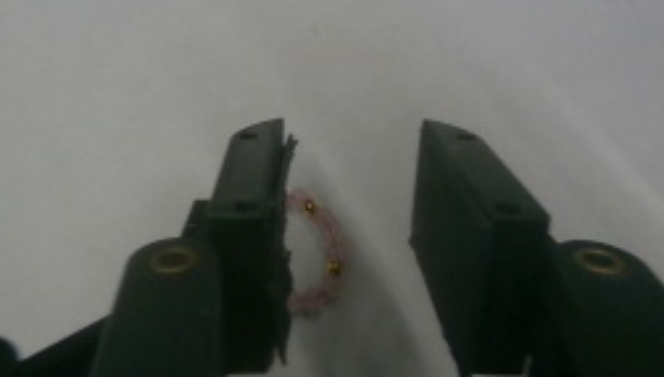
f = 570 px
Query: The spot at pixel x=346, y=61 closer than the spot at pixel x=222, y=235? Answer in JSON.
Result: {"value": false}
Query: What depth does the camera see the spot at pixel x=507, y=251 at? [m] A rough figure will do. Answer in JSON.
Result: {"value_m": 0.07}
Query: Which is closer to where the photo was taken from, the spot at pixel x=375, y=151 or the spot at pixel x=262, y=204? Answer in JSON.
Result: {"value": "spot at pixel x=262, y=204"}
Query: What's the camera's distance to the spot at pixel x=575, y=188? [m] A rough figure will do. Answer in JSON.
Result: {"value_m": 0.14}
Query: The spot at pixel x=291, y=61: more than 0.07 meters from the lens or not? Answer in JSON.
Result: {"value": true}
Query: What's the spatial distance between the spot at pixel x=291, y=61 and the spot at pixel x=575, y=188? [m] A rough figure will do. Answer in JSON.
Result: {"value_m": 0.08}
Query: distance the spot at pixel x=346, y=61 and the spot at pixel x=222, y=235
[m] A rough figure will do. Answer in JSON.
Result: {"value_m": 0.09}
